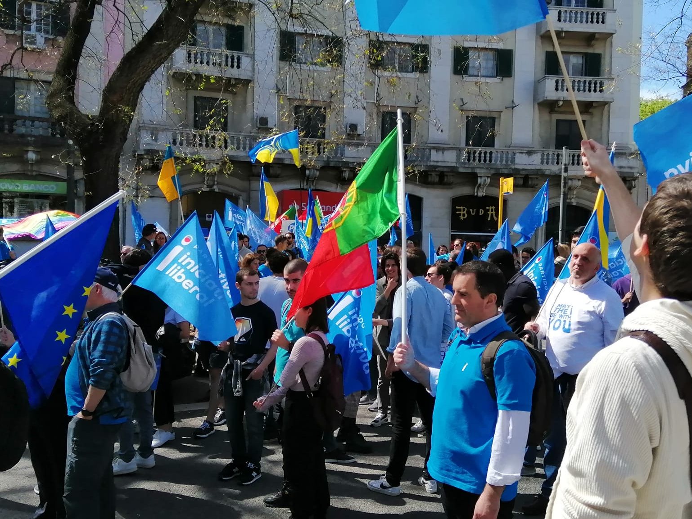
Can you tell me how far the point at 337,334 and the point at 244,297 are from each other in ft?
2.56

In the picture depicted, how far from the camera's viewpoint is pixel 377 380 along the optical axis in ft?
28.2

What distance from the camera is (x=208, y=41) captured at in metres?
21.0

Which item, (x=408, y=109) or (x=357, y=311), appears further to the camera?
(x=408, y=109)

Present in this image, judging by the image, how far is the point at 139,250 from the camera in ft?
22.1

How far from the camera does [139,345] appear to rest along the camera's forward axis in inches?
162

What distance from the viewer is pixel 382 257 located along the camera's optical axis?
7008 millimetres

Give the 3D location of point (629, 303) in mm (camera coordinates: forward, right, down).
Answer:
(6513, 2660, 414)

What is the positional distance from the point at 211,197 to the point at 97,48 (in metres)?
6.23

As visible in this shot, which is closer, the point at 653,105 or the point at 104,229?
the point at 104,229

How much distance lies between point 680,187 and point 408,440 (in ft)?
13.0

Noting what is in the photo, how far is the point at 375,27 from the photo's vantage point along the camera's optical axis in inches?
127

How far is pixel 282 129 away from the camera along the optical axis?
2453 cm

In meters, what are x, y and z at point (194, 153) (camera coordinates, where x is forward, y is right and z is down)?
(22.47, -4.81, -3.36)

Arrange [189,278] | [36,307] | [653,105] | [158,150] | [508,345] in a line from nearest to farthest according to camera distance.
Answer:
[508,345] → [36,307] → [189,278] → [158,150] → [653,105]

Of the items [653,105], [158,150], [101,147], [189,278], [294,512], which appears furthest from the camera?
[653,105]

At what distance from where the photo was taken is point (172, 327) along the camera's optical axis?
6602mm

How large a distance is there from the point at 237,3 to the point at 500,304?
8.25 meters

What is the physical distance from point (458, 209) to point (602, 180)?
25.4m

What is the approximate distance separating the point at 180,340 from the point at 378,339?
6.36 ft

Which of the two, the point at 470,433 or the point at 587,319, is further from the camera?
the point at 587,319

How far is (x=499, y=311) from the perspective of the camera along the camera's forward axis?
313cm

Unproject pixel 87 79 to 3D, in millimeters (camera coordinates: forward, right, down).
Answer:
(22284, -8107, -5632)
